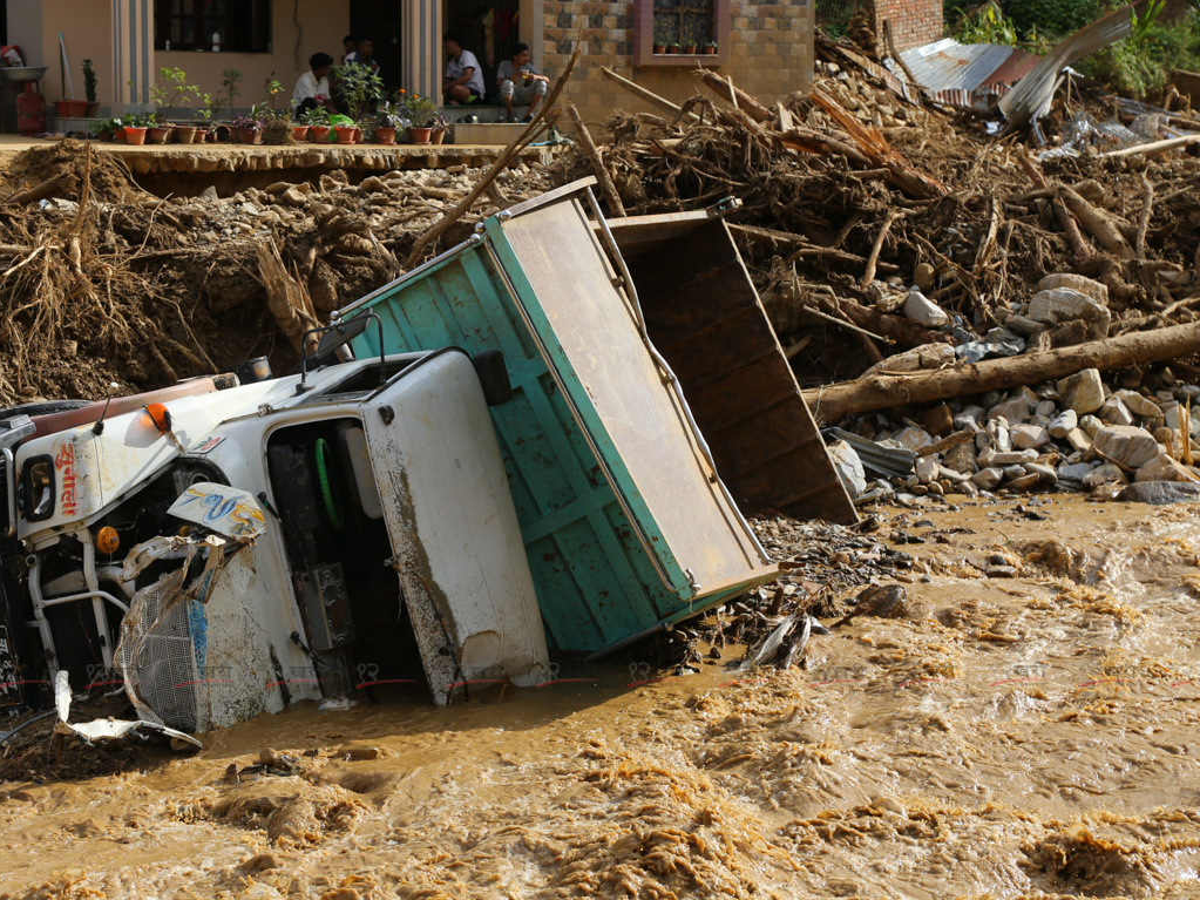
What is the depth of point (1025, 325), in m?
10.59
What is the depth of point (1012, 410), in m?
9.89
